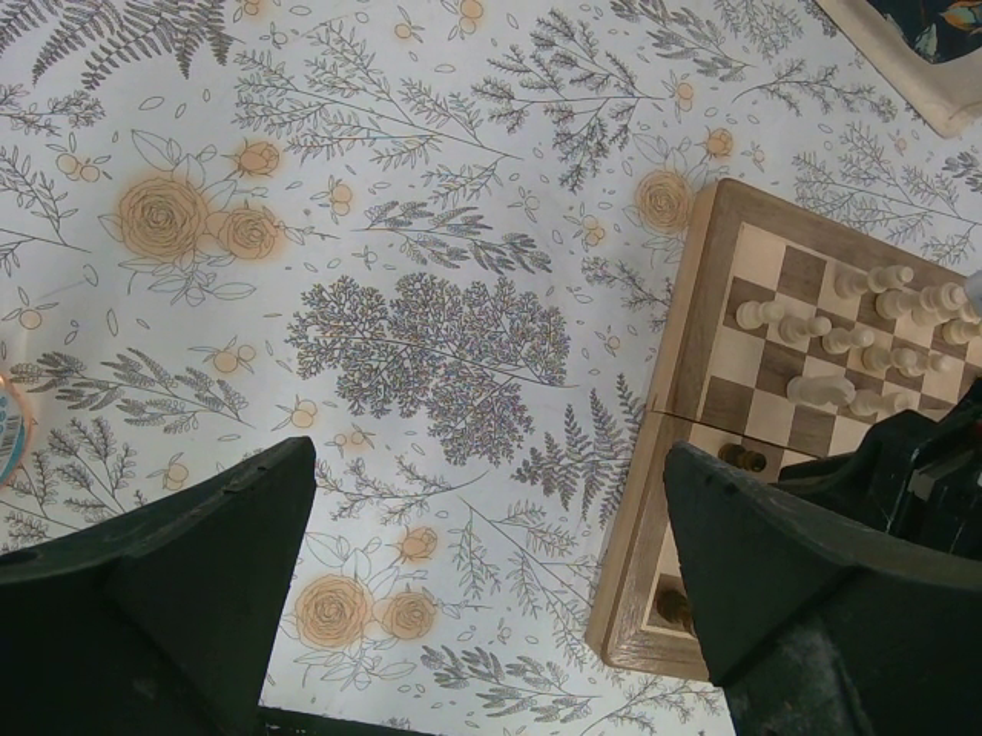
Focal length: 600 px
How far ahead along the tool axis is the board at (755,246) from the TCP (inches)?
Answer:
Around 8.1 inches to go.
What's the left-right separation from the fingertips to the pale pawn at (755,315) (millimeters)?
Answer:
Something like 153 millimeters right.
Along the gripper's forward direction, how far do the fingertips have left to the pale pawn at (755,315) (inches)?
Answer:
6.7 inches in the pointing direction.
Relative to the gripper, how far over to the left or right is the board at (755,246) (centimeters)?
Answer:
Looks like 15.6 centimeters right.
